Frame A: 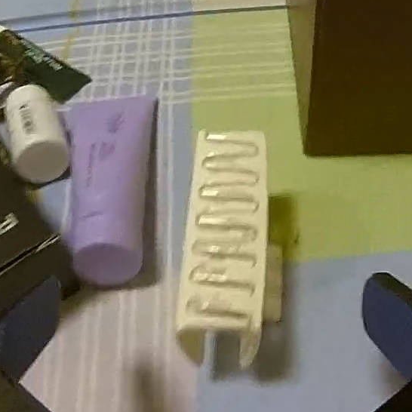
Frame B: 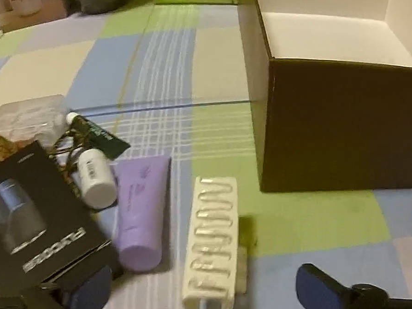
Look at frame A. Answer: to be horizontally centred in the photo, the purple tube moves right.
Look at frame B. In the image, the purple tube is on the left.
